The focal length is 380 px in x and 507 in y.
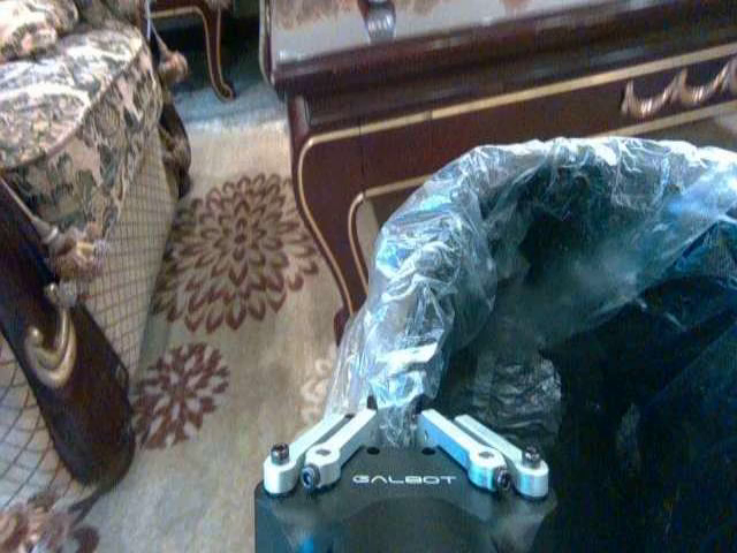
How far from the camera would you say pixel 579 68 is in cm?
60.0

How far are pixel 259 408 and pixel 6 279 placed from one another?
1.476 ft

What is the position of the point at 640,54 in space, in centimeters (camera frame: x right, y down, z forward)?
(44.1, -27.9, 60.8)

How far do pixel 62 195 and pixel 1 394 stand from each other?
0.773 ft

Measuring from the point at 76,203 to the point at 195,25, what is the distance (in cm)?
126.5

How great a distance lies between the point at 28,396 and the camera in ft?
1.79

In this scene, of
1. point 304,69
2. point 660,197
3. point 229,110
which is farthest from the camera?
point 229,110

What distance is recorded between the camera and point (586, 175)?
186 mm

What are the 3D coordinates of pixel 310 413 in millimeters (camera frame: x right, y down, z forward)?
(-132, 211, 797)

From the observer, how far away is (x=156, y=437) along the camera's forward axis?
0.79 m

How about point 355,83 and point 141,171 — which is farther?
point 141,171

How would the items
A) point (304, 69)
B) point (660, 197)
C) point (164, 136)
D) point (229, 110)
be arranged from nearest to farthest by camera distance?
point (660, 197)
point (304, 69)
point (164, 136)
point (229, 110)

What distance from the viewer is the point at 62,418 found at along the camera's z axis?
0.58m

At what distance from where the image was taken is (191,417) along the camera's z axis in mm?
814

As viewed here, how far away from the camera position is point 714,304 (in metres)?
0.20

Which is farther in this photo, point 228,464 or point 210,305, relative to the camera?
point 210,305

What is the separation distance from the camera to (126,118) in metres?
0.76

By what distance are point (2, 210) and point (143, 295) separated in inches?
17.17

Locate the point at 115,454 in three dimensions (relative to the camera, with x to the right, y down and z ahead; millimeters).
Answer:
(-483, 245, 699)

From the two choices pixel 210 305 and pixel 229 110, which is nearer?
pixel 210 305

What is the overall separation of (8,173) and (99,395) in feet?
0.98

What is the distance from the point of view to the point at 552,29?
0.54 meters

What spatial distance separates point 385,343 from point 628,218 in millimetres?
134
